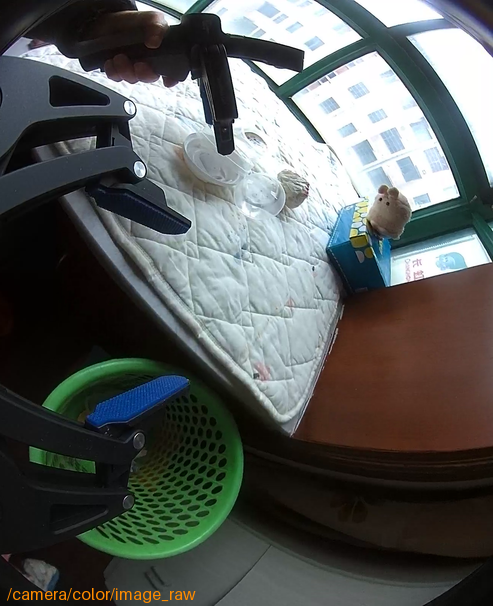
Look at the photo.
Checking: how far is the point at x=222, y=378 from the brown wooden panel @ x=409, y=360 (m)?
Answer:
0.239 meters
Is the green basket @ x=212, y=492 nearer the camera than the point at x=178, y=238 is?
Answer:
No
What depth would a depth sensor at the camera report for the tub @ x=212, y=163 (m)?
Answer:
0.270 meters
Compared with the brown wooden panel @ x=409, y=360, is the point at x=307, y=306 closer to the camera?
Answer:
No
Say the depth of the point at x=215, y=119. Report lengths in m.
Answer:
0.169 meters
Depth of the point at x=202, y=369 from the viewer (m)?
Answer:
0.234 meters
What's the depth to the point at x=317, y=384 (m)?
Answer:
0.330 meters
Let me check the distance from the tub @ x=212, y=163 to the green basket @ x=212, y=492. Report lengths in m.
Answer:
0.468 meters
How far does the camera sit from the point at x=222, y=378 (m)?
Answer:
0.235 meters
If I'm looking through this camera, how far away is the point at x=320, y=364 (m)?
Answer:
0.346 meters
